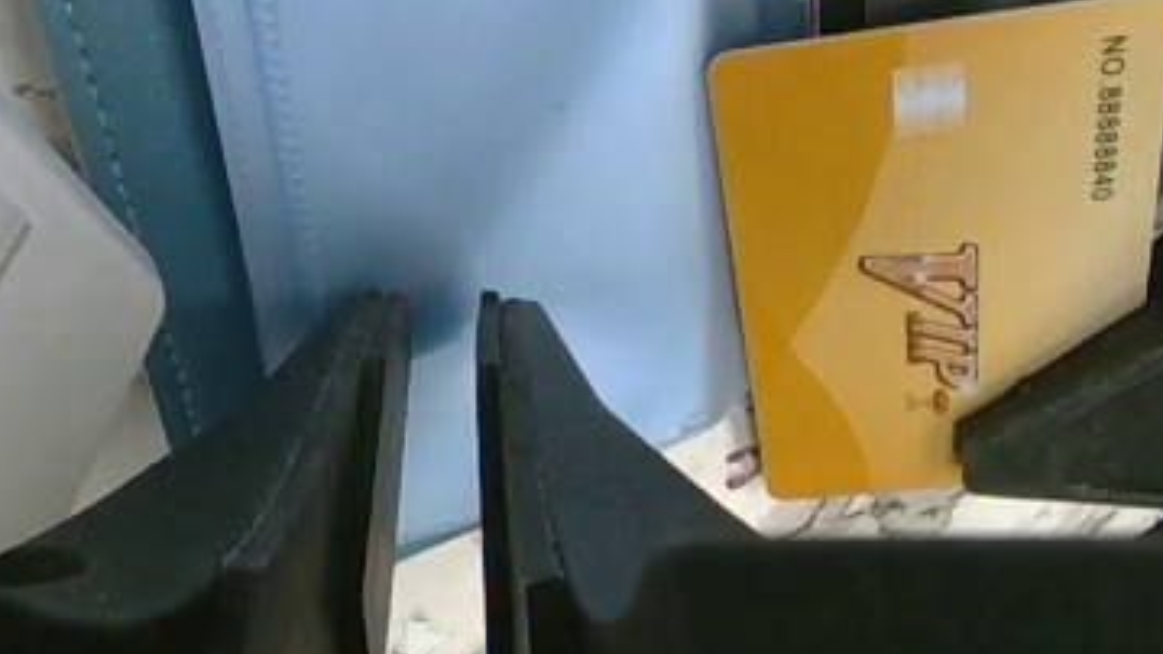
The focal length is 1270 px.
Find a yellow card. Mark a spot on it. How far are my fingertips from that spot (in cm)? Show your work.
Where the fingertips would meet: at (439, 329), depth ≈ 14.9 cm
Yellow card: at (934, 182), depth ≈ 16.4 cm
Forward = object depth - fingertip depth = 16.4 - 14.9 = 1.5 cm
Right of the fingertips ≈ 6.3 cm
Down from the fingertips ≈ -1.7 cm
Distance = sqrt(forward^2 + right^2 + down^2) = sqrt(1.5^2 + 6.3^2 + (-1.7)^2) = 6.7 cm
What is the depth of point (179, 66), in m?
0.133
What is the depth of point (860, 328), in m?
0.177
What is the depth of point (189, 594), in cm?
6.7
